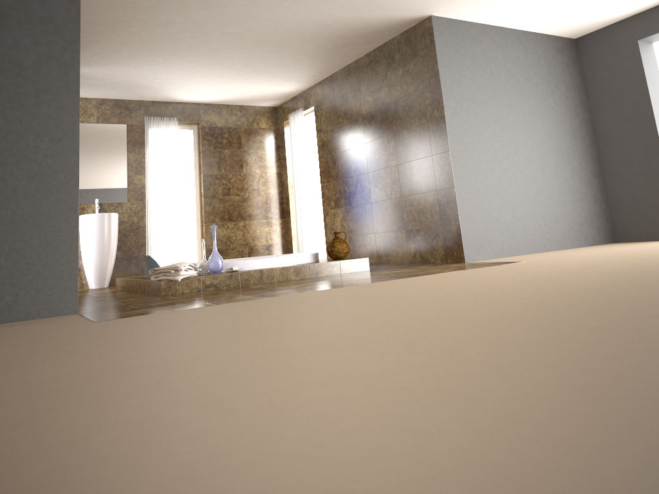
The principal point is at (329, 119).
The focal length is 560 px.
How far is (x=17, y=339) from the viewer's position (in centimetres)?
250

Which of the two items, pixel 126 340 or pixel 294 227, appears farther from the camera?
pixel 294 227

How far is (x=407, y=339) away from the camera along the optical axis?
166 centimetres

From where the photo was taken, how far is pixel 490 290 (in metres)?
2.76

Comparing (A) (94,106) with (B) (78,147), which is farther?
(A) (94,106)

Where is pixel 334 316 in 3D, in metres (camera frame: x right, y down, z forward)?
(0.02, 0.82, 2.31)

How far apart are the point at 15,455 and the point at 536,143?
5898 mm

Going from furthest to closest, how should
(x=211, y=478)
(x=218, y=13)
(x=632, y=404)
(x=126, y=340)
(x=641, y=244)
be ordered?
1. (x=641, y=244)
2. (x=218, y=13)
3. (x=126, y=340)
4. (x=632, y=404)
5. (x=211, y=478)

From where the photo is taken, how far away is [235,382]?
1319 millimetres

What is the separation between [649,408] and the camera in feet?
2.92

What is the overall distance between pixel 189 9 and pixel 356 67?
2481 mm

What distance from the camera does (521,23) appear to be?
6242mm

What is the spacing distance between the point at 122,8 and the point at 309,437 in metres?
4.70

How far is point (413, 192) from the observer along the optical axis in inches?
233

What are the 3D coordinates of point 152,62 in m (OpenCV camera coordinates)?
(-2.05, -0.65, 6.42)

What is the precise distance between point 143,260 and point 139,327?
296cm

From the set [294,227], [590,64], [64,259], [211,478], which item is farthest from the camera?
[294,227]

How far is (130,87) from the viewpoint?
725 centimetres

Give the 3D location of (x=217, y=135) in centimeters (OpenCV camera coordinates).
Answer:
(-168, 24, 834)

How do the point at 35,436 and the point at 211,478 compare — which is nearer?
the point at 211,478

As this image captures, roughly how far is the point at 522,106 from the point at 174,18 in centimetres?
380

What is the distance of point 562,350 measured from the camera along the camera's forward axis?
1336 mm

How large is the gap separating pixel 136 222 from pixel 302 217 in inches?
88.9
